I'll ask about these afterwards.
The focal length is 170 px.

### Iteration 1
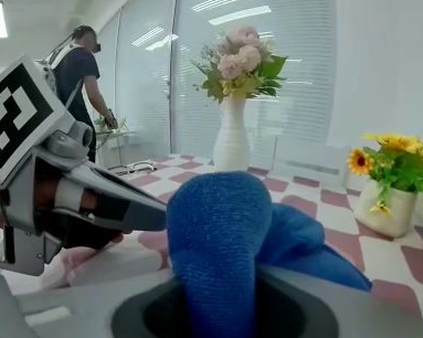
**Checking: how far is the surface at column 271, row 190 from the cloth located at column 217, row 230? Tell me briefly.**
I'd say 0.292 m.

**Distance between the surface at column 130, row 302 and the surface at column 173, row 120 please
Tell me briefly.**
1.253 m

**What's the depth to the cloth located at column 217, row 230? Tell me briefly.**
Looks like 0.077 m.


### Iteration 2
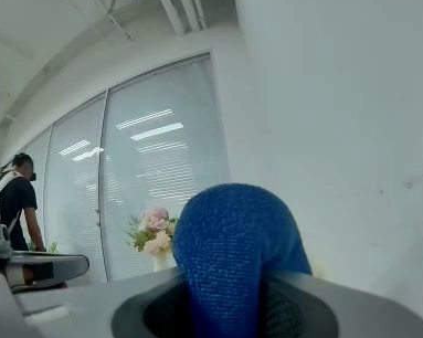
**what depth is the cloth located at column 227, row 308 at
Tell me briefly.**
0.063 m.

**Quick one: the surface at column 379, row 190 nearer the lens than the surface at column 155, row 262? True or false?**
true

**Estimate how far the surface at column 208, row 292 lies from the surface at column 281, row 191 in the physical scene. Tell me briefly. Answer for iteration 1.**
It's about 0.310 m.

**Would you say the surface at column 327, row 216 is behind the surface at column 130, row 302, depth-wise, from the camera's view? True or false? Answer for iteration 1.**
true

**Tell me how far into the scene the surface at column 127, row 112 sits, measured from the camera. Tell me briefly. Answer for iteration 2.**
Depth: 1.332 m.

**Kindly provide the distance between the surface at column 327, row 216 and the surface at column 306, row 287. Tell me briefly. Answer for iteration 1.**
I get 0.238 m.

